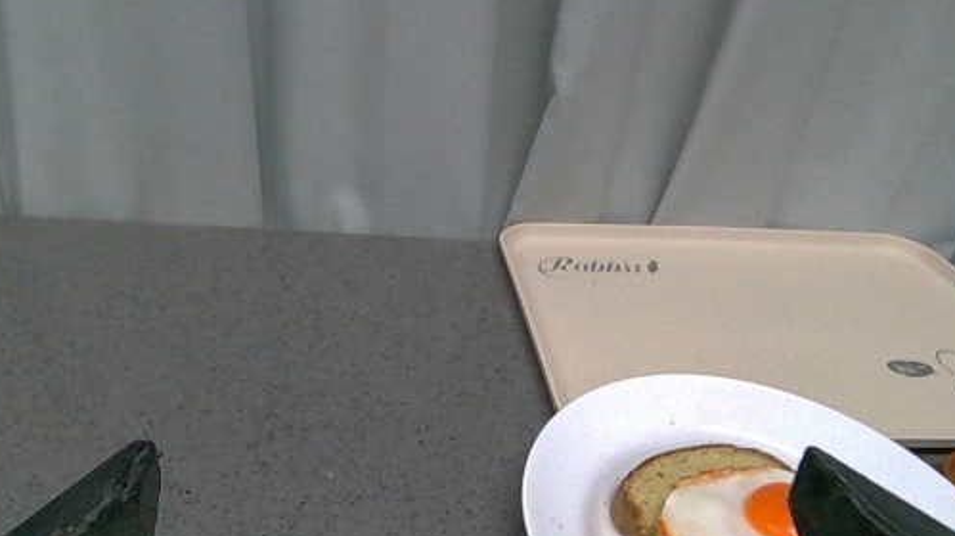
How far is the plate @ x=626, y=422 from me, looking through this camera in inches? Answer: 16.7in
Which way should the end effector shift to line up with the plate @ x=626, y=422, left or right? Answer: right
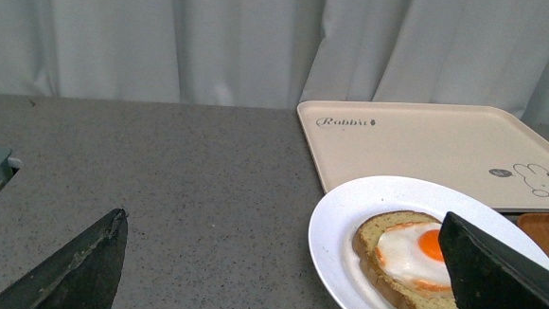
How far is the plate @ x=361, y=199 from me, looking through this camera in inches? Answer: 16.7in
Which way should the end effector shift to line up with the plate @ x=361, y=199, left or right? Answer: right
